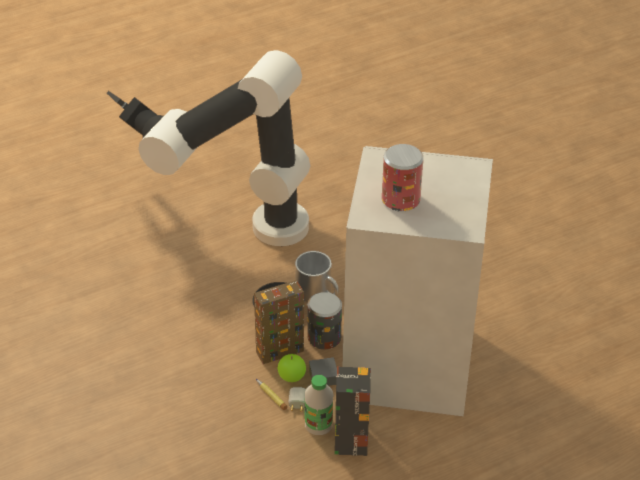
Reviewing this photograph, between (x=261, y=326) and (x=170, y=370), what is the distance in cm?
23.1

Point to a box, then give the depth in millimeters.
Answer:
(352, 410), 2662 millimeters

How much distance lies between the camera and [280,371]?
2875mm

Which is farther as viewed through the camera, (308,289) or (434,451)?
(308,289)

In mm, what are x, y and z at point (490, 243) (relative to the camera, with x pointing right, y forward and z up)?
(404, 3225, -8)

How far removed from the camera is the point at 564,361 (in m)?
2.949

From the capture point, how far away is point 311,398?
8.965 feet

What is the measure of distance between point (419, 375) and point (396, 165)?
500mm

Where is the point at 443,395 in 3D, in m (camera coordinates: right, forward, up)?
(0.254, 2.800, -0.320)

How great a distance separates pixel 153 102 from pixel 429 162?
3.848ft

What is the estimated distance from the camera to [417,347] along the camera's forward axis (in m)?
2.716

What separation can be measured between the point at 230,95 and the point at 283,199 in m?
0.291

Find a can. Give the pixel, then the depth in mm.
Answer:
(324,320), 2903 mm

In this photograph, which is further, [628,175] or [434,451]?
[628,175]

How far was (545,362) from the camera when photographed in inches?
116.02

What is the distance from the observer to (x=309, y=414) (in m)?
2.761

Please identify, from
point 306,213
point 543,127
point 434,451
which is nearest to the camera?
point 434,451

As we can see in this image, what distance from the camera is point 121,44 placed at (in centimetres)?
381.9

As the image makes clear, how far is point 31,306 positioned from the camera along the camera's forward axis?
3.061 metres
